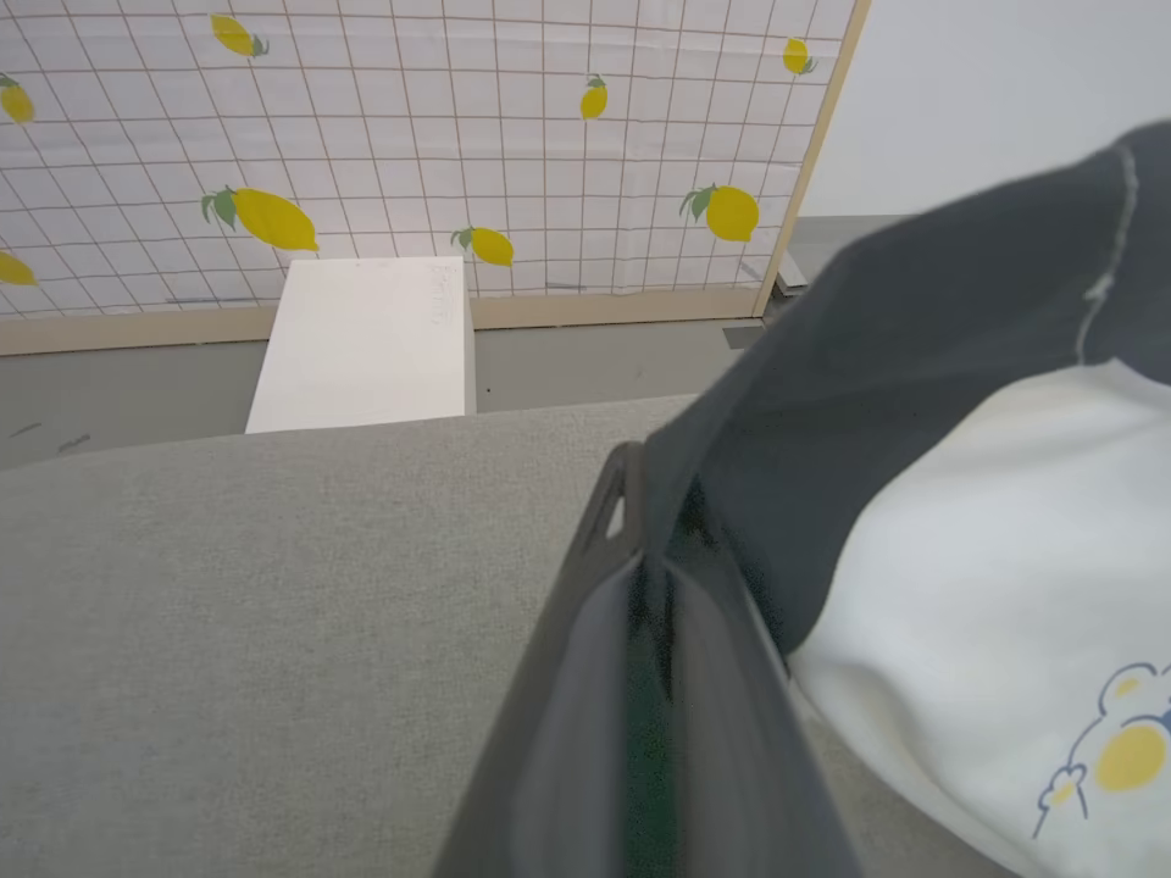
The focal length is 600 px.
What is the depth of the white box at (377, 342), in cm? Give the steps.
Physical size ~ 22.8 cm
Edges: (267, 346), (474, 340)
Size in pixels = sqrt((474 - 267)**2 + (346 - 340)**2) = 207 px
Distance = focal length * physical size / size in pixels = 600 * 22.8 / 207 = 66.1 cm
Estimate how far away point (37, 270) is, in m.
0.67
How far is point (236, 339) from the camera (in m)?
0.81
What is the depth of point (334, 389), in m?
0.63
